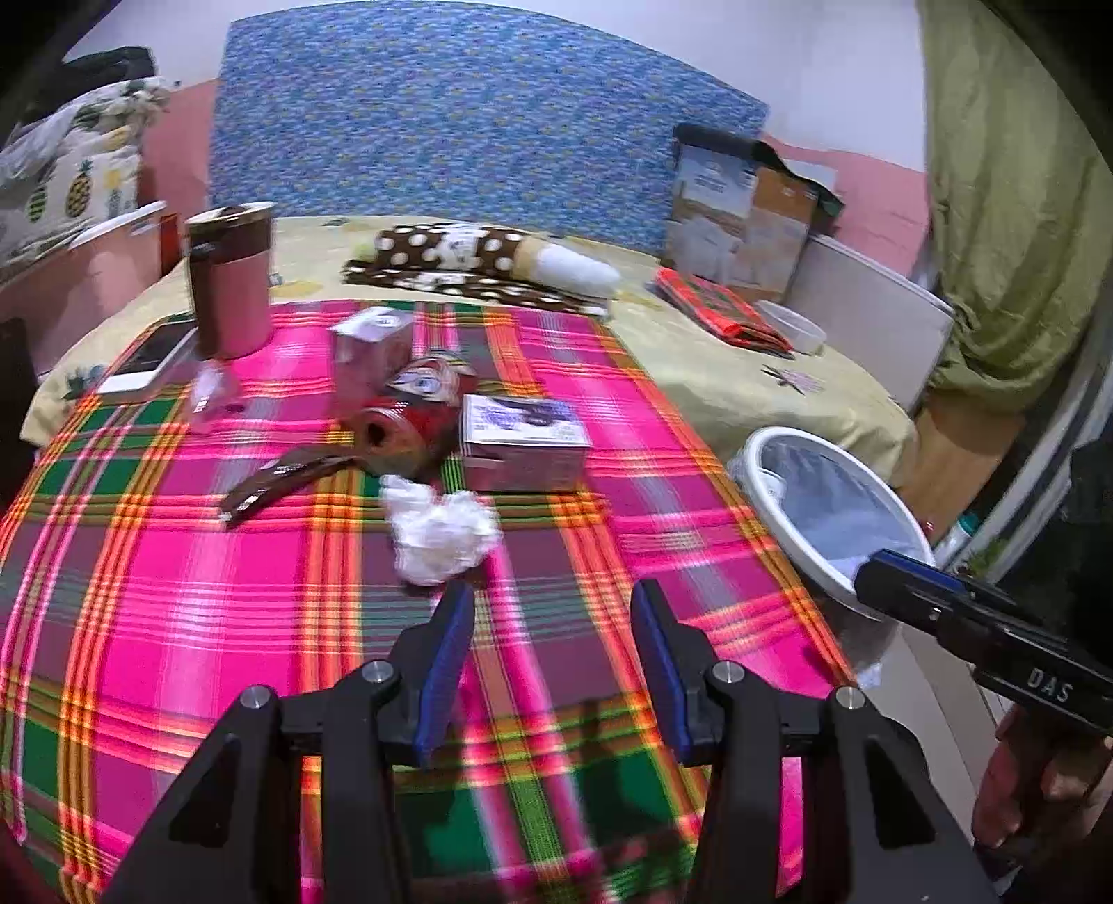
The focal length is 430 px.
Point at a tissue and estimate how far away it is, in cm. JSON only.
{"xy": [442, 538], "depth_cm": 17.8}
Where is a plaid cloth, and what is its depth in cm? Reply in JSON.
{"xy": [709, 302], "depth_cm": 92.7}
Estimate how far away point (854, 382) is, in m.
0.925
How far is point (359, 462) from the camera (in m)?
0.241
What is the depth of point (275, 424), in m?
0.253
